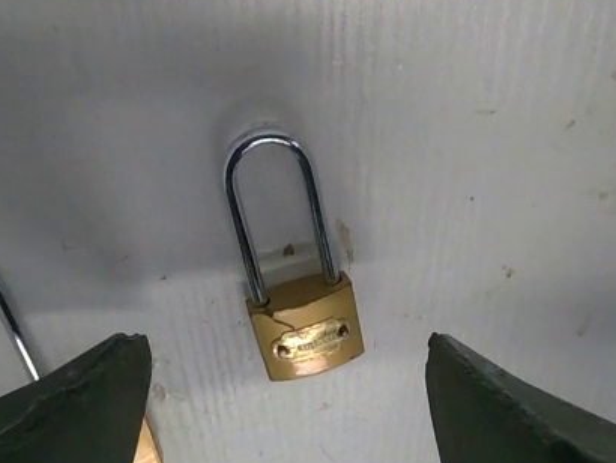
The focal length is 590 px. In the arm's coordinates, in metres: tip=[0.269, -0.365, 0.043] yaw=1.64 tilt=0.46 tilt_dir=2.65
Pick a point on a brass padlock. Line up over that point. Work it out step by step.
Brass padlock: at (305, 320)
Where the gripper would land: (273, 317)
Gap right in the picture ≈ 0.009 m
Gap up in the picture ≈ -0.002 m
Picture right, in the arm's axes = (cos(yaw), sin(yaw)) = (cos(1.64), sin(1.64)) = (-0.069, 0.998)
Picture up, in the arm's axes = (-sin(yaw), cos(yaw)) = (-0.998, -0.069)
Move = gap right × picture right + gap up × picture up = 0.009 × (-0.069, 0.998) + (-0.002) × (-0.998, -0.069) = (0.001, 0.009) m
New position = tip + move = (0.269, -0.365) + (0.001, 0.009) = (0.270, -0.356) m
Length of the move = √(0.001² + 0.009²) = 0.009 m
Lined up before the move (within 0.02 m)? 0.009 < 0.02, so yes
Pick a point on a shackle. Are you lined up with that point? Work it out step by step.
Shackle: at (256, 140)
Where the gripper would land: (273, 317)
Gap right in the picture ≈ -0.001 m
Gap up in the picture ≈ 0.046 m
Picture right, in the arm's axes = (cos(yaw), sin(yaw)) = (cos(1.64), sin(1.64)) = (-0.069, 0.998)
Picture up, in the arm's axes = (-sin(yaw), cos(yaw)) = (-0.998, -0.069)
Move = gap right × picture right + gap up × picture up = -0.001 × (-0.069, 0.998) + 0.046 × (-0.998, -0.069) = (-0.046, -0.004) m
New position = tip + move = (0.269, -0.365) + (-0.046, -0.004) = (0.223, -0.369) m
Length of the move = √((-0.046)² + (-0.004)²) = 0.046 m
Lined up (within 0.02 m)? 0.046 ≥ 0.02, so no
